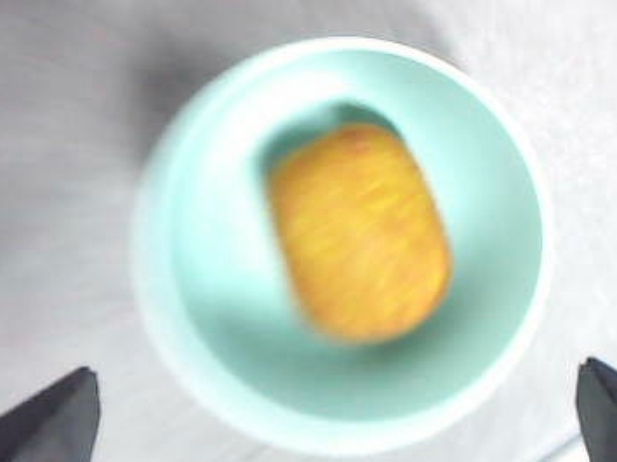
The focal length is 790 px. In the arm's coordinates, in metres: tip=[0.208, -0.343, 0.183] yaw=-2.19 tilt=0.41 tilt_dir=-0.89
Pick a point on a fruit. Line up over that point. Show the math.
Fruit: pixel (357, 221)
Spot straight below the gripper: (298, 303)
Error right in the image ≈ 0.017 m
Error up in the image ≈ 0.026 m
Image right, in the arm's axes = (cos(yaw), sin(yaw)) = (cos(-2.19), sin(-2.19)) = (-0.580, -0.814)
Image up, in the arm's axes = (-sin(yaw), cos(yaw)) = (0.814, -0.580)
Move = error right * image right + error up * image up = 0.017 * (-0.580, -0.814) + 0.026 * (0.814, -0.580) = (0.011, -0.029) m
Goal = tip + move = (0.208, -0.343) + (0.011, -0.029) = (0.219, -0.372) m
Length of the move = sqrt(0.011^2 + (-0.029)^2) = 0.031 m
Lined up before the move (within 0.02 m)? 0.031 >= 0.02, so no
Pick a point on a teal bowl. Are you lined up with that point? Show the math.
Teal bowl: pixel (226, 323)
Spot straight below the gripper: (298, 303)
Error right in the image ≈ -0.024 m
Error up in the image ≈ -0.008 m
Image right, in the arm's axes = (cos(yaw), sin(yaw)) = (cos(-2.19), sin(-2.19)) = (-0.580, -0.814)
Image up, in the arm's axes = (-sin(yaw), cos(yaw)) = (0.814, -0.580)
Move = error right * image right + error up * image up = -0.024 * (-0.580, -0.814) + (-0.008) * (0.814, -0.580) = (0.007, 0.024) m
Goal = tip + move = (0.208, -0.343) + (0.007, 0.024) = (0.215, -0.319) m
Length of the move = sqrt(0.007^2 + 0.024^2) = 0.025 m
Lined up (within 0.02 m)? 0.025 >= 0.02, so no
